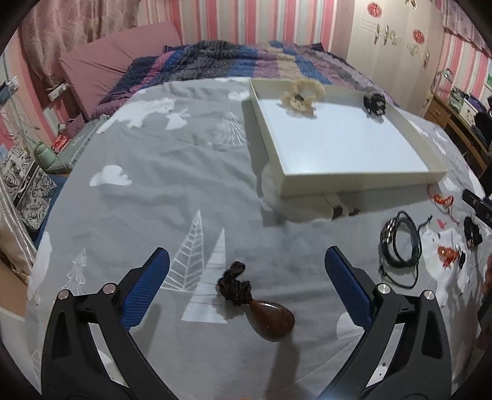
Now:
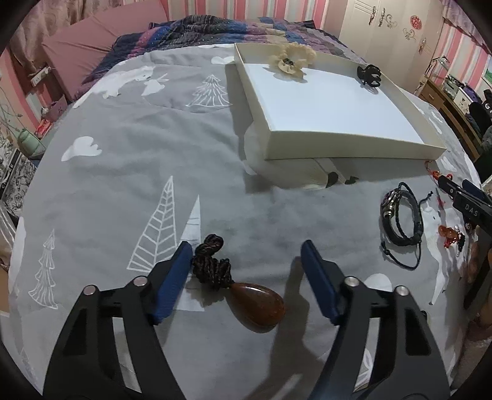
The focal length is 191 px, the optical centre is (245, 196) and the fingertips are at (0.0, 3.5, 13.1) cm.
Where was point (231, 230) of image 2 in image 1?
[251, 257]
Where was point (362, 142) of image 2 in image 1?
[365, 178]
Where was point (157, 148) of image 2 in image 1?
[184, 183]
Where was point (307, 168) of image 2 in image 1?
[316, 204]
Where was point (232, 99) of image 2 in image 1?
[249, 137]
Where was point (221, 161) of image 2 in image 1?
[242, 198]
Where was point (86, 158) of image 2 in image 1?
[116, 187]
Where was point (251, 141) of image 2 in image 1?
[268, 179]
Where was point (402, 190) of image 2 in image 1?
[400, 218]
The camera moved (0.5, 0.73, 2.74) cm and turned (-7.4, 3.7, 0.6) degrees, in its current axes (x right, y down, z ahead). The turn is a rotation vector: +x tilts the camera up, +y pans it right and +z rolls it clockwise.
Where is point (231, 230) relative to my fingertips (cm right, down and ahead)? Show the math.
Match in image 1: (251, 257)
Lens distortion: small
With the camera's turn undone = (251, 257) rotated by (7.4, -3.7, -0.6) degrees = (239, 231)
Parallax in x = 239 - 231 = 8 px, too small to triangulate
Depth ≈ 12.9 cm
Right of the camera = (x - centre x) × depth / focal length = (231 - 245) × 12.9 / 191 = -0.9 cm
Down from the camera = (y - centre y) × depth / focal length = (230 - 196) × 12.9 / 191 = 2.3 cm
Offset = (right, down, depth) - fingertips = (-0.9, 2.3, 12.9) - (0.0, 3.5, 13.1) = (-0.9, -1.2, -0.2) cm
Would the fingertips close on that exact spot? maybe
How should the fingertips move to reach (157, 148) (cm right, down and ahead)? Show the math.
Match in image 1: (184, 183)
Lens distortion: too large to triangulate
Depth ≈ 15.9 cm
Right of the camera ≈ -8.2 cm
Down from the camera ≈ -4.4 cm
Offset = (right, down, depth) - fingertips = (-8.2, -4.4, 15.9) - (0.0, 3.5, 13.1) = (-8.2, -7.9, 2.8) cm
Would the fingertips close on that exact spot? no
